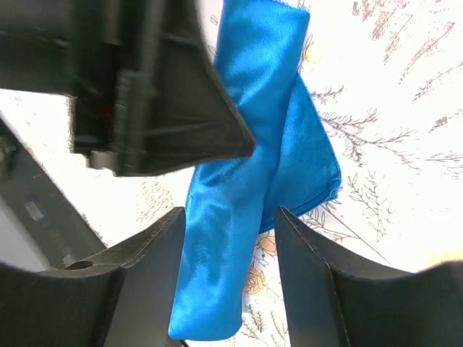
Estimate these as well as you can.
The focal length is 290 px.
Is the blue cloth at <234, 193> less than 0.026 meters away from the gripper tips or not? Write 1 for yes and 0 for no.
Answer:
0
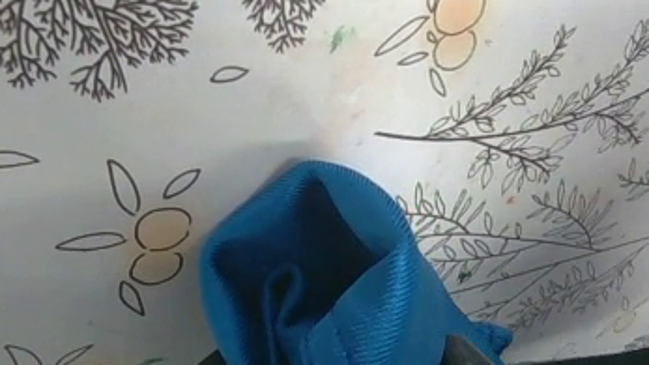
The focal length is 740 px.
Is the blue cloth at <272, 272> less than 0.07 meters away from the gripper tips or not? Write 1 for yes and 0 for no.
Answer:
1
